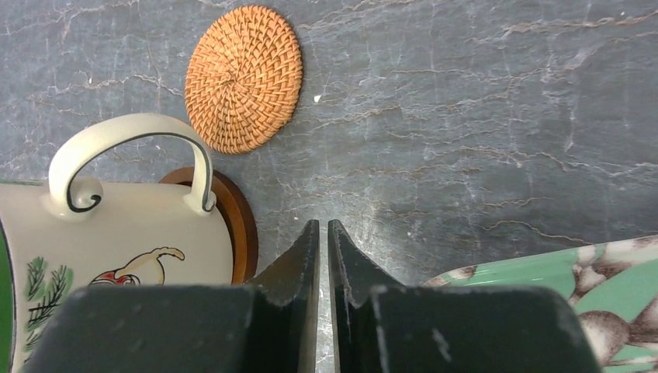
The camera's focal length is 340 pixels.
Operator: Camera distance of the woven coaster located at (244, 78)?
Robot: 220 mm
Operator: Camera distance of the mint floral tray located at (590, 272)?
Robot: 135 mm
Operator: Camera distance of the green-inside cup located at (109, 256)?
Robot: 147 mm
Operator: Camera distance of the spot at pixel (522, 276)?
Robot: 138 mm
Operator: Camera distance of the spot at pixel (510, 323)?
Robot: 31 mm
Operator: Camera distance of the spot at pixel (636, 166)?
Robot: 133 mm
